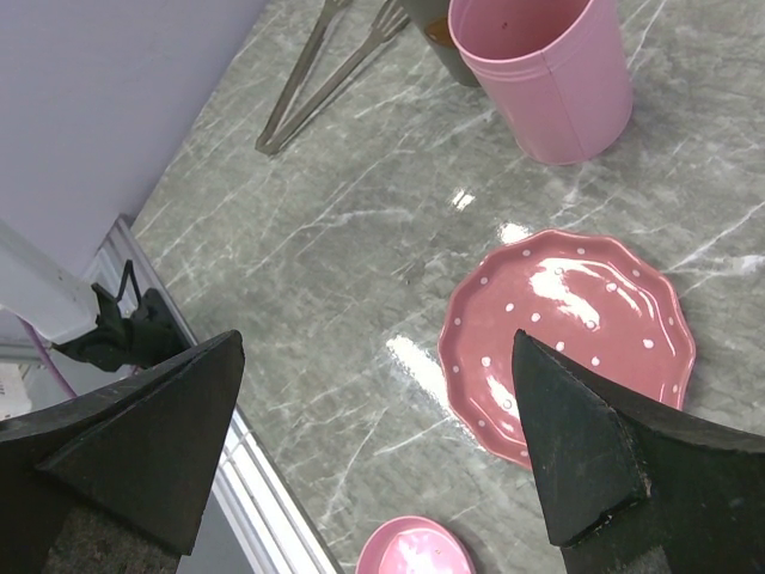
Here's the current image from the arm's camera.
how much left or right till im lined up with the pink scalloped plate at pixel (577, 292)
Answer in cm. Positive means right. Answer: 15.8
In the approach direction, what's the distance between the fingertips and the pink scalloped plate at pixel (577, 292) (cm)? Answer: 16.3
